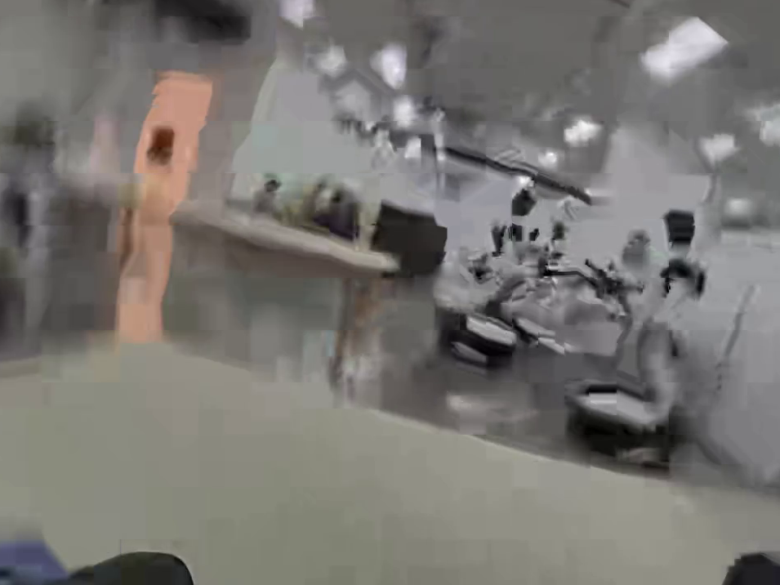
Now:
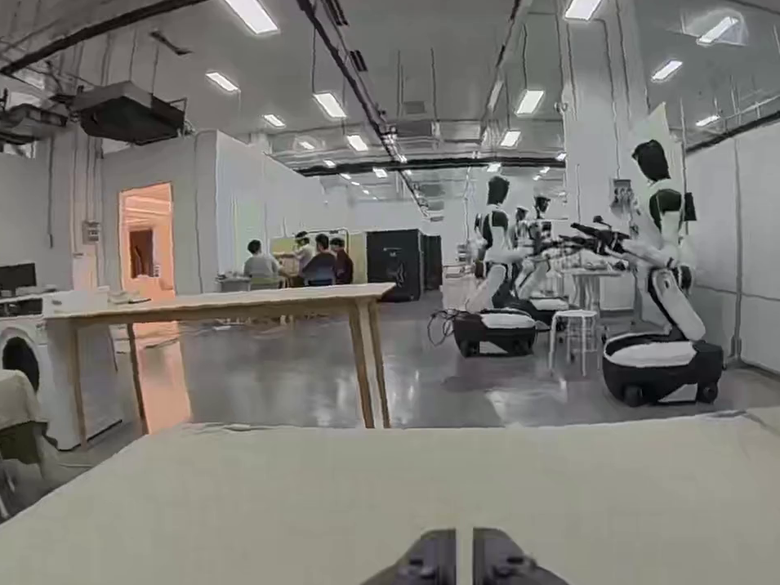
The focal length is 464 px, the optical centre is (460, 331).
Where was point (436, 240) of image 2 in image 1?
[444, 231]
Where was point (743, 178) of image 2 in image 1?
[758, 274]
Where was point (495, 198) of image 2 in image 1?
[517, 212]
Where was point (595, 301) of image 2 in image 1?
[578, 340]
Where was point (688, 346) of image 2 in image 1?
[657, 409]
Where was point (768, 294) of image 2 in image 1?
[749, 388]
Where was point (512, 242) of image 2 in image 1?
[518, 258]
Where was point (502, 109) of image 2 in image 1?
[553, 129]
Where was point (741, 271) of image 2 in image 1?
[728, 359]
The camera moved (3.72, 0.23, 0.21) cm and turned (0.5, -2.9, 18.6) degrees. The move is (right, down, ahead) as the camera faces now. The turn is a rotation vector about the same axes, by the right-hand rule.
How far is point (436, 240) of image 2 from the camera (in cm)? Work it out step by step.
Match in image 1: (444, 231)
Lens distortion: small
Without the rotation = (444, 231) rotated by (-0.5, 2.9, -18.6) degrees = (437, 242)
Shift in y = 242 - 240 = 2 px, too small to triangulate
Estimated depth ≈ 776.4 cm
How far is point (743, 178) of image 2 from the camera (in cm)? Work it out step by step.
Match in image 1: (758, 274)
Lens distortion: too large to triangulate
Estimated depth ≈ 293.8 cm
